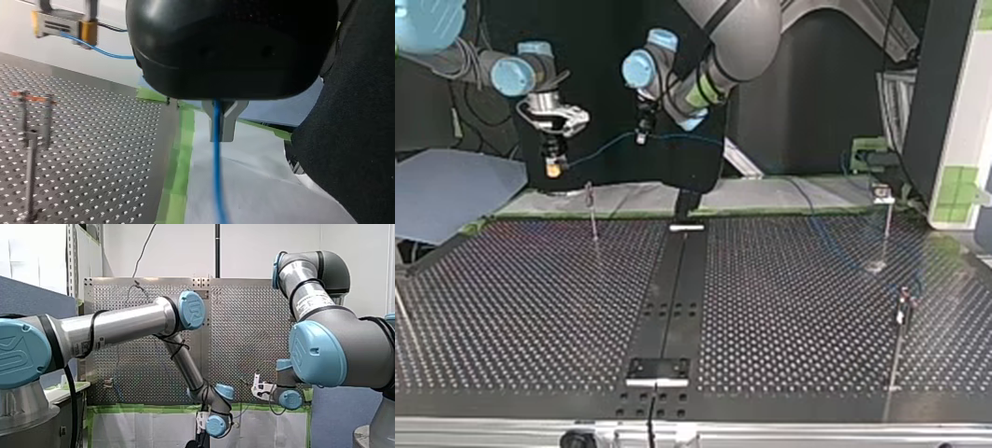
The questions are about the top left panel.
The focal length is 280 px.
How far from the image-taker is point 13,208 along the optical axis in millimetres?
347

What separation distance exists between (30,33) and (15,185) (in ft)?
3.119

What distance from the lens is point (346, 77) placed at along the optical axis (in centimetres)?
63.9

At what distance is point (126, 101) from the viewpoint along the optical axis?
681 mm

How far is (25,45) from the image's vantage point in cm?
113.8

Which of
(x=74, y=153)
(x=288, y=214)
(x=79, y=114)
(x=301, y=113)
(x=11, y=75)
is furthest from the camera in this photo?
(x=301, y=113)

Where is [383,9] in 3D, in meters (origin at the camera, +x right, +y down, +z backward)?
(0.368, -0.223, -0.568)

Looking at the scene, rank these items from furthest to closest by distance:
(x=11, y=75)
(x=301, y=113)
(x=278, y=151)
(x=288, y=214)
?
(x=301, y=113) → (x=278, y=151) → (x=11, y=75) → (x=288, y=214)

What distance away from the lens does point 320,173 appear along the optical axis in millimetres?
661

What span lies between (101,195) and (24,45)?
1.008 metres

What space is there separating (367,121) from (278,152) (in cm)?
22.8

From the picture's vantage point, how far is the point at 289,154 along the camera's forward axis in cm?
75.9

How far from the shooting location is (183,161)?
539 millimetres

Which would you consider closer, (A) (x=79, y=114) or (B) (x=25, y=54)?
(A) (x=79, y=114)

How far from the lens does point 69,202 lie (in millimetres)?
382

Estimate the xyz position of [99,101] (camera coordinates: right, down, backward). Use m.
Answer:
(-0.229, -0.044, -0.640)

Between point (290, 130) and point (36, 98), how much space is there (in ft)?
2.342

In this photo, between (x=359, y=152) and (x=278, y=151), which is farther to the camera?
(x=278, y=151)

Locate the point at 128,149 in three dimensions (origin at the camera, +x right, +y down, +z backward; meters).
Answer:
(-0.131, 0.053, -0.519)

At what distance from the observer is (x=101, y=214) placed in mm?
382

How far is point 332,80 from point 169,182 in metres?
0.480

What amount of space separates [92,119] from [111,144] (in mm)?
86

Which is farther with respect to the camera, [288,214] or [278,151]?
[278,151]
